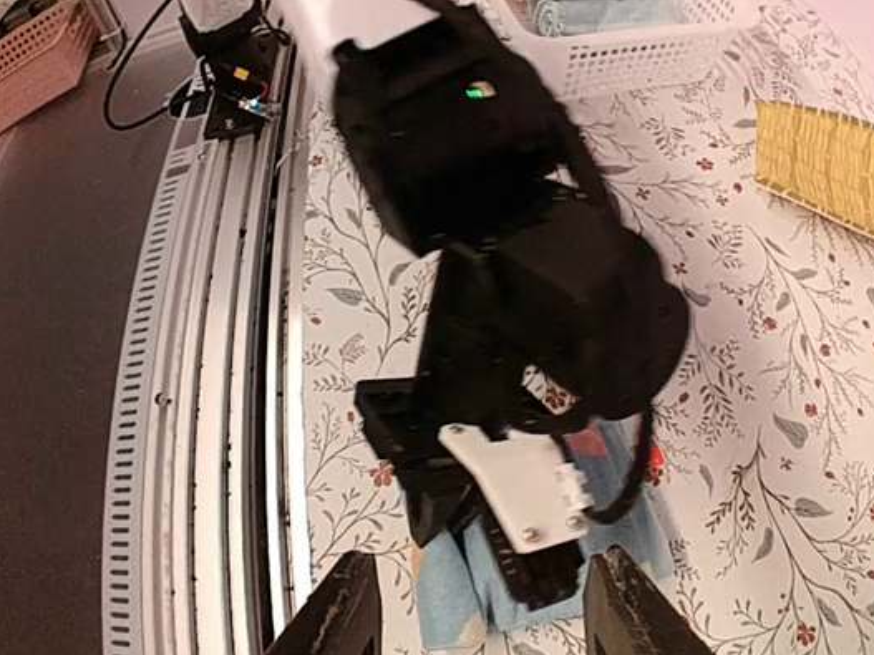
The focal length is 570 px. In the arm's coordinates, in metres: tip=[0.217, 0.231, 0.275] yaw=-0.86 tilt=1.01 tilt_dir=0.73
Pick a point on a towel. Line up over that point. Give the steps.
Towel: pixel (463, 599)
Going straight down, the gripper lands at: (502, 595)
Offset right in the picture ≈ -0.023 m
Offset up in the picture ≈ -0.002 m
Picture right, in the arm's axes = (cos(yaw), sin(yaw)) = (cos(-0.86), sin(-0.86)) = (0.652, -0.758)
Picture up, in the arm's axes = (-sin(yaw), cos(yaw)) = (0.758, 0.652)
Move = offset right · picture right + offset up · picture up = -0.023 · (0.652, -0.758) + (-0.002) · (0.758, 0.652) = (-0.017, 0.016) m
Target = tip + move = (0.217, 0.231) + (-0.017, 0.016) = (0.200, 0.247) m
Distance to move = √((-0.017)² + 0.016²) = 0.023 m
Lined up before the move (within 0.02 m)? 0.023 ≥ 0.02, so no
